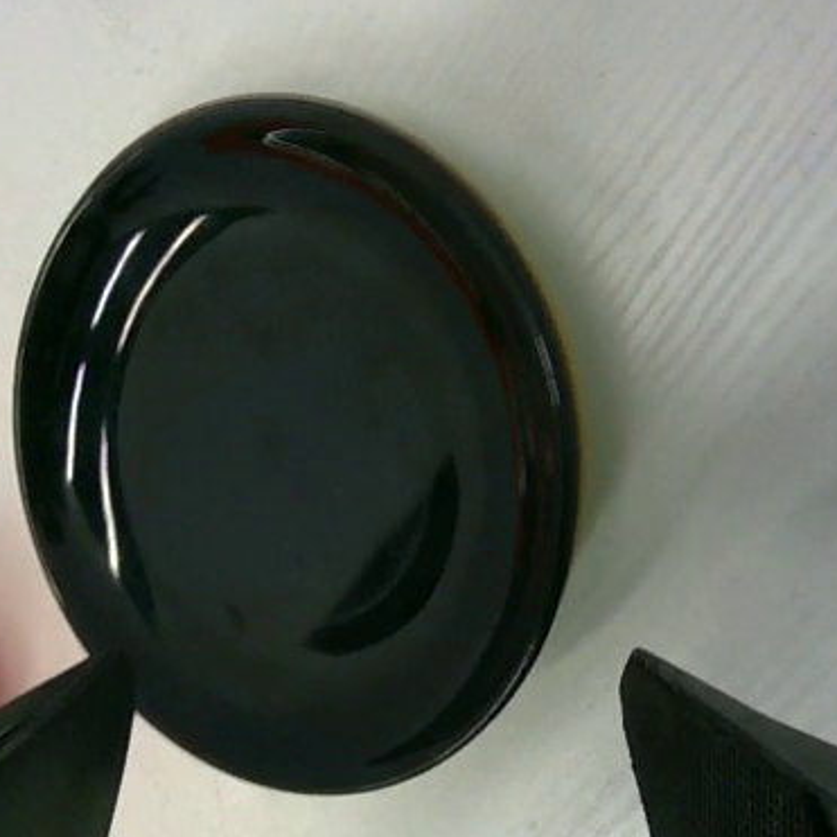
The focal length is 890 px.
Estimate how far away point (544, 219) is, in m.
0.181
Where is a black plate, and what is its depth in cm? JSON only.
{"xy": [298, 420], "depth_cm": 20.1}
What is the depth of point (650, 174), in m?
0.170
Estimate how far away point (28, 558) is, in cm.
27.7
